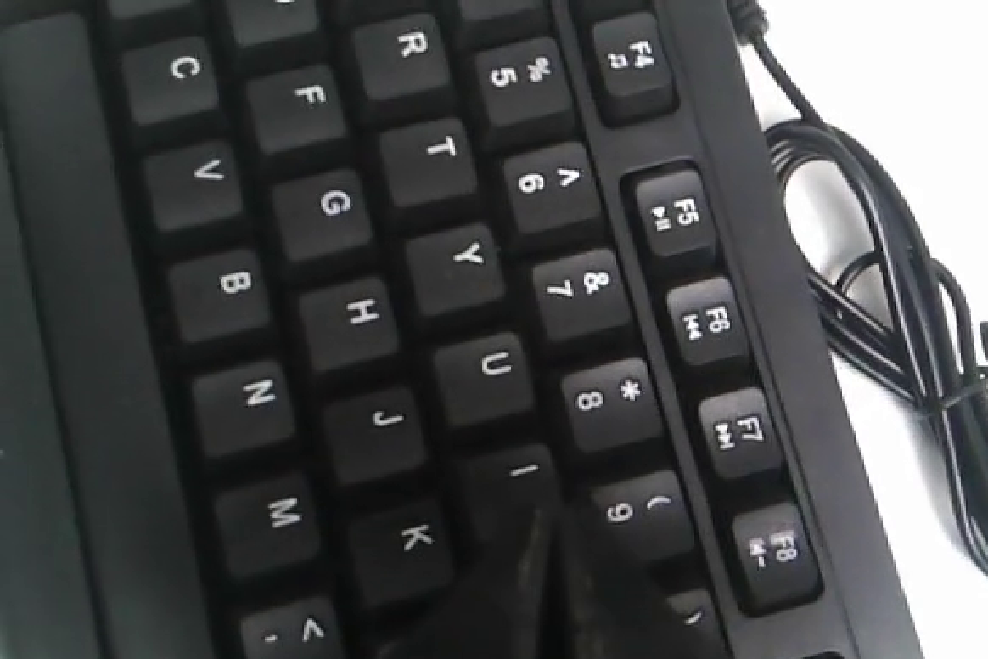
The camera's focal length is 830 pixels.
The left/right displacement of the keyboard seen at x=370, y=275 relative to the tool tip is 2.9 centimetres left.
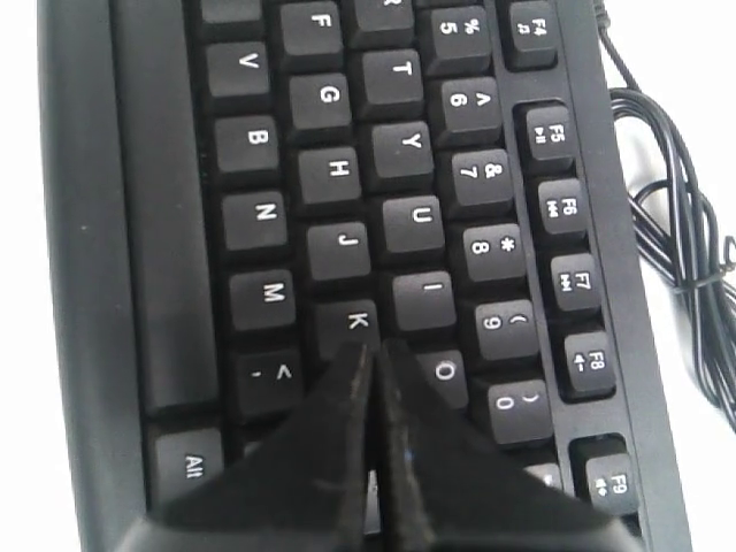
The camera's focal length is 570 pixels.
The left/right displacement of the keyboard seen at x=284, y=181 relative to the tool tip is 2.1 centimetres left.
